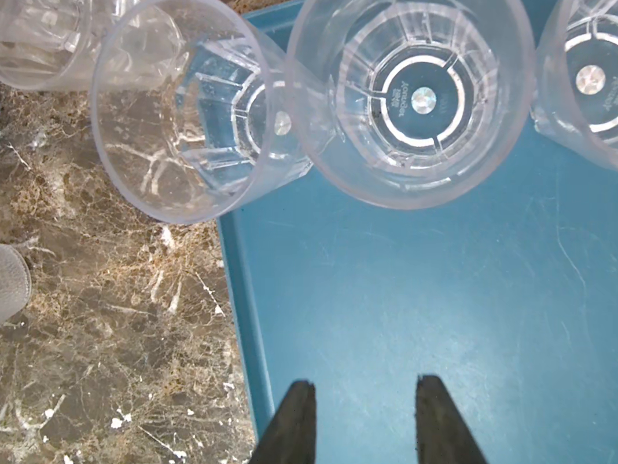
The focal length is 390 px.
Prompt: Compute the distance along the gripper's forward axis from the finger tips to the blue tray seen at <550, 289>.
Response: 0.104 m.

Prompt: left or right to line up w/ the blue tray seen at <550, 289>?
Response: right

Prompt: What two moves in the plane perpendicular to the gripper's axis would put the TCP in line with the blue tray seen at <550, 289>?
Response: Right 0.100 m, down 0.059 m.

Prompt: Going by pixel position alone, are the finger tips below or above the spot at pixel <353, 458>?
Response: Above.

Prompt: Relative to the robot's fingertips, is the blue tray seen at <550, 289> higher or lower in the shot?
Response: Higher.

